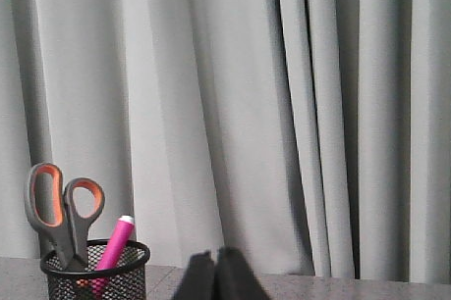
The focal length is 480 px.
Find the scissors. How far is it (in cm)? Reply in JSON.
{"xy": [67, 232], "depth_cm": 42.7}
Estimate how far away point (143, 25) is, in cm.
62.3
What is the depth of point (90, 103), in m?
0.680
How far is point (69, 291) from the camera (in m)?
0.382
